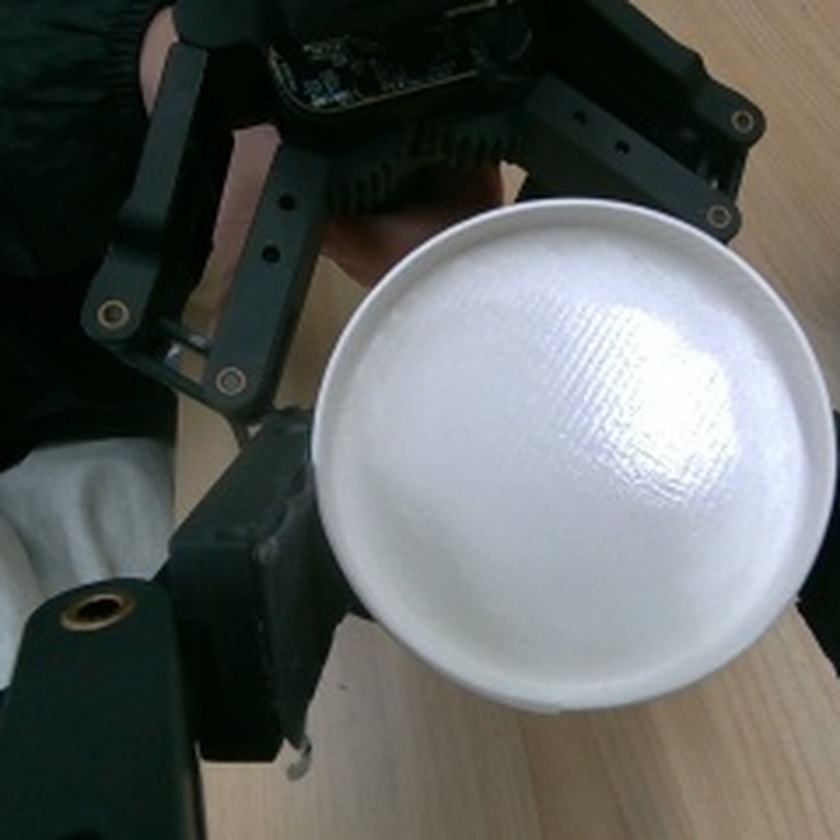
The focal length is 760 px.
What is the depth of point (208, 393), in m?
0.133
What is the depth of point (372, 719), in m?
0.235
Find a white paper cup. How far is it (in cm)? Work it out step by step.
Position in the image: (572, 428)
Opposite edges: (345, 569), (802, 340)
Size in the image = √((802 − 345)² + (569 − 340)²) = 511 px
Real size ≈ 5.5 cm
Depth = focal length × real size / size in the image = 760 × 5.5 / 511 = 8.2 cm
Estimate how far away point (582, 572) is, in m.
0.082
